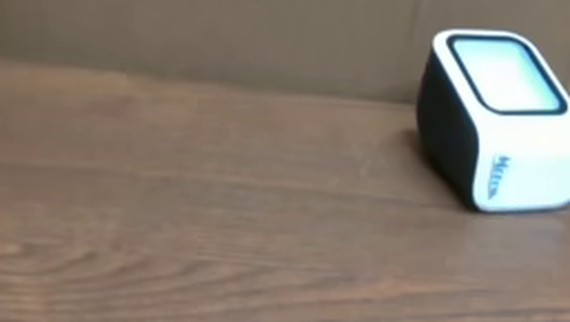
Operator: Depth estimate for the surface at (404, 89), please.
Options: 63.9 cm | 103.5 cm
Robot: 63.9 cm
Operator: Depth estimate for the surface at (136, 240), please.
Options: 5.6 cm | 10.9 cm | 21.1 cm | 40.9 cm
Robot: 40.9 cm
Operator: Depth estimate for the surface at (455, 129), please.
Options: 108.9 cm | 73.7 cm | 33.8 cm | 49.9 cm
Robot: 49.9 cm
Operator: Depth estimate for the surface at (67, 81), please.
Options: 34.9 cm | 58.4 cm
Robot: 58.4 cm
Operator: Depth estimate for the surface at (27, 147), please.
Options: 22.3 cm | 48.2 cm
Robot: 48.2 cm
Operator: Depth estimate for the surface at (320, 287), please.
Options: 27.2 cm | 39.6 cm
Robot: 39.6 cm
